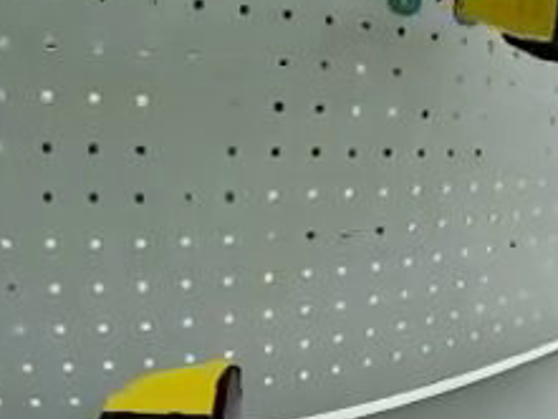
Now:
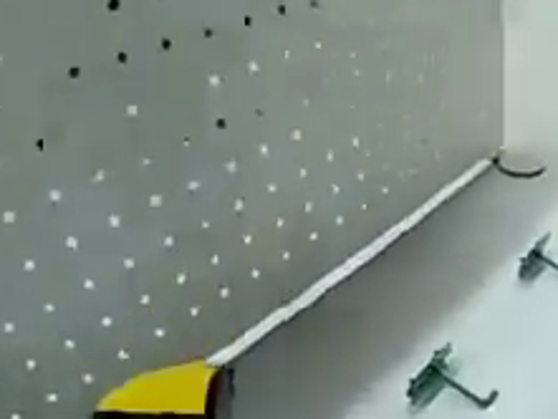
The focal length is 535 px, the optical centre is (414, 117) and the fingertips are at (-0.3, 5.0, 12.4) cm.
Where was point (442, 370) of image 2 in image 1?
out of view
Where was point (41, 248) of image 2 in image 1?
[157, 279]
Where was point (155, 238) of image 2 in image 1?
[257, 307]
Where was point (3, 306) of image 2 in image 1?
[105, 310]
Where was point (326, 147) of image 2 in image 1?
[433, 280]
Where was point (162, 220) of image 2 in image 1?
[268, 295]
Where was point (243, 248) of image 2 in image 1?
[332, 344]
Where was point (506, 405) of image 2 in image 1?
out of view
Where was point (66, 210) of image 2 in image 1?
[190, 257]
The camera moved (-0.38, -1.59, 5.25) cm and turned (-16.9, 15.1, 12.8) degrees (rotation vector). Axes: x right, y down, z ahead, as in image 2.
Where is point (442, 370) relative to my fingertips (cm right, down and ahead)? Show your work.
Match in image 1: out of view, so can't triangulate
Depth ≈ 29.3 cm
Right of the camera ≈ 1.7 cm
Down from the camera ≈ 15.1 cm
Offset = (right, down, depth) - fingertips = (1.7, 15.1, 29.3) - (-0.3, 5.0, 12.4) = (2.0, 10.1, 16.9) cm
Between the fingers? no
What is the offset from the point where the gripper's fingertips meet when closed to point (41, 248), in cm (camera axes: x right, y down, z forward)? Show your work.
Match in image 1: (157, 279)
Lens distortion: too large to triangulate
Depth ≈ 20.3 cm
Right of the camera ≈ -17.7 cm
Down from the camera ≈ 6.2 cm
Offset = (right, down, depth) - fingertips = (-17.7, 6.2, 20.3) - (-0.3, 5.0, 12.4) = (-17.4, 1.2, 7.9) cm
Between the fingers? no
